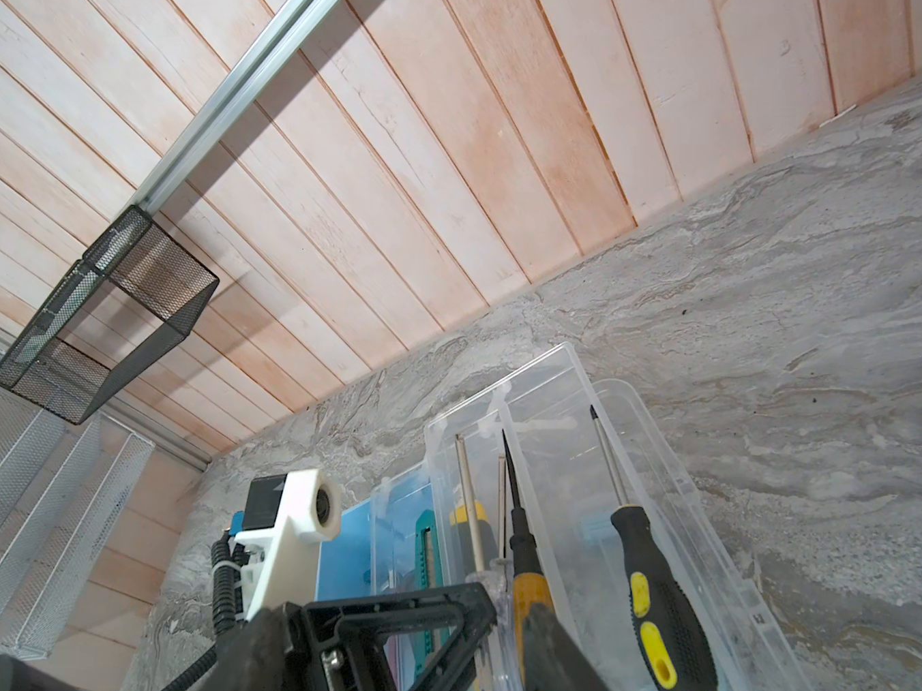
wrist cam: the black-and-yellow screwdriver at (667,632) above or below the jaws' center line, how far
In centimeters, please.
down by 8.9 cm
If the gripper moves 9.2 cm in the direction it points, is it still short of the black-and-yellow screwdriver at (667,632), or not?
no
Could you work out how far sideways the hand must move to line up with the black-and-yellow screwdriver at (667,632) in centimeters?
right by 11.6 cm
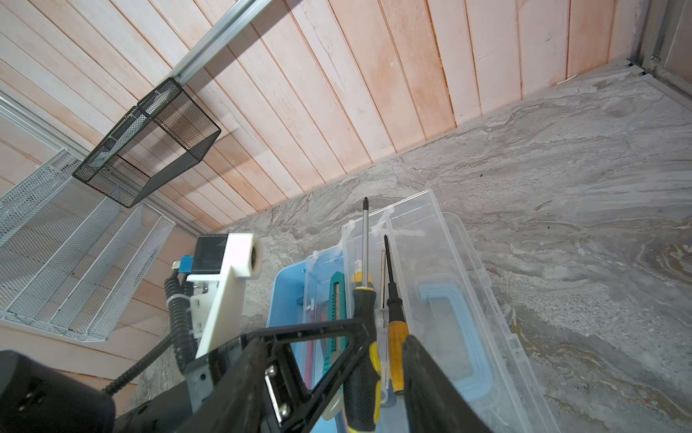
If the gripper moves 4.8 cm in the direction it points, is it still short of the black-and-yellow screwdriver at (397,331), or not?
yes
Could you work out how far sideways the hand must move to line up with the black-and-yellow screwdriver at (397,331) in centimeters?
right by 6.6 cm
